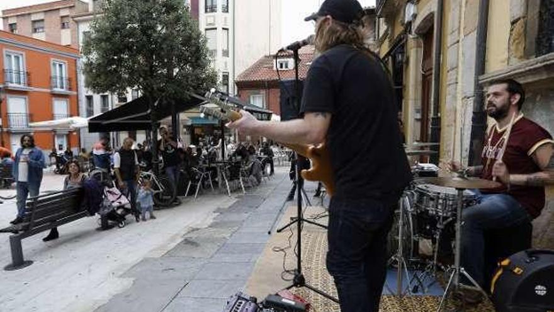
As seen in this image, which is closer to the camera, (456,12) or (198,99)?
(456,12)

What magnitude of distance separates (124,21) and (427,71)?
605 cm

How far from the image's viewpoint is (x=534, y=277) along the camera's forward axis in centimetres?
228

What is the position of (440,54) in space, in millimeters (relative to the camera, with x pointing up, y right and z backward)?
(1420, 2298, -5801)

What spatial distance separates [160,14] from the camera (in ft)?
29.1

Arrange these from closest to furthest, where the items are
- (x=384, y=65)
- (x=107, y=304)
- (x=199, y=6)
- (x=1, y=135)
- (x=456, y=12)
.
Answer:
(x=384, y=65) → (x=107, y=304) → (x=456, y=12) → (x=1, y=135) → (x=199, y=6)

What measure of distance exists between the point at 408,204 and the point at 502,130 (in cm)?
85

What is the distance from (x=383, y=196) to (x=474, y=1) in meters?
3.80

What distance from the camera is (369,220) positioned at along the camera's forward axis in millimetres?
1764

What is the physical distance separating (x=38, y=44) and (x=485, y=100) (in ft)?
97.1

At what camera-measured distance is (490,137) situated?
10.2ft

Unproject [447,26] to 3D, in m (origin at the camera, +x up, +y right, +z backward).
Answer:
(1.73, 2.29, -5.54)

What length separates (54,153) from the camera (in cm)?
1909

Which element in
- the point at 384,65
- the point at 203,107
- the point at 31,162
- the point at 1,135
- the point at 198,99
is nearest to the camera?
the point at 384,65

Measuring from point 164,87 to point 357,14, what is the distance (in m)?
7.60

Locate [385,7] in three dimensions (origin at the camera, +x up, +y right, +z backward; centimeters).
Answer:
(350, 257, -980)

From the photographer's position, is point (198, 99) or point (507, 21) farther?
point (198, 99)

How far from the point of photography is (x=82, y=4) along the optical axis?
113 feet

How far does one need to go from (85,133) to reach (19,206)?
2431 cm

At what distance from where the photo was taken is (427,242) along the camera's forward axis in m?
4.25

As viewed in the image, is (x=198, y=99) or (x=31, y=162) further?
(x=198, y=99)

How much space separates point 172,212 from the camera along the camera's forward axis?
8.24m

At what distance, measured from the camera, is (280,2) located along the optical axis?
36469mm
